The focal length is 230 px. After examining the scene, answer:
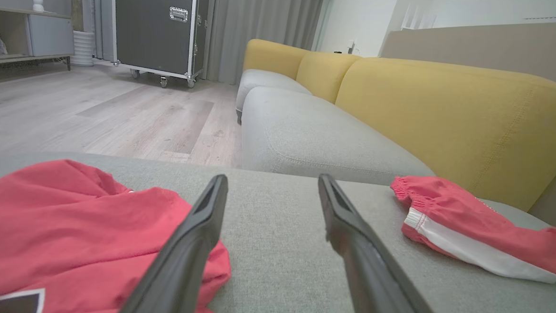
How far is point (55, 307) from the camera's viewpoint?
11.4 centimetres

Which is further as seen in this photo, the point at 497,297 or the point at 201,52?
the point at 201,52

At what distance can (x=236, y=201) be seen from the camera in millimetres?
287

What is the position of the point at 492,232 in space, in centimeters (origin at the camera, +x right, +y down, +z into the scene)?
(25.9, 9.2, 27.3)

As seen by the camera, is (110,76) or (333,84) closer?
(333,84)

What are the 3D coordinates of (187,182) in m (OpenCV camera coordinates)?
(-0.122, 0.035, 0.309)

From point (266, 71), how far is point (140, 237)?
96.52 inches

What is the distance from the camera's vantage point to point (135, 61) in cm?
215.2

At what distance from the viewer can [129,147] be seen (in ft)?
3.552

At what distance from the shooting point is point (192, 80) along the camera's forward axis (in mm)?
2453

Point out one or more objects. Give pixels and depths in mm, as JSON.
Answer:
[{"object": "yellow backrest", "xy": [442, 109], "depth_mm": 794}, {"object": "pale wood floor", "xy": [86, 109], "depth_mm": 1371}, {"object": "black wheeled case", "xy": [157, 24], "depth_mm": 2060}]

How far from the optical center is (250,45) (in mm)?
2557

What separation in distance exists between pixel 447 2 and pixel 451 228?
1.904m

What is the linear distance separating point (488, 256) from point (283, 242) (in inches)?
9.58

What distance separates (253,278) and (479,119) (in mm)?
799

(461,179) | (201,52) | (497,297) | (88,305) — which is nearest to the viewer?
(88,305)

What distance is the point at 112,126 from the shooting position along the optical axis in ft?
4.124

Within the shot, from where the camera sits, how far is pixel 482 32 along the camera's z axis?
1017 millimetres
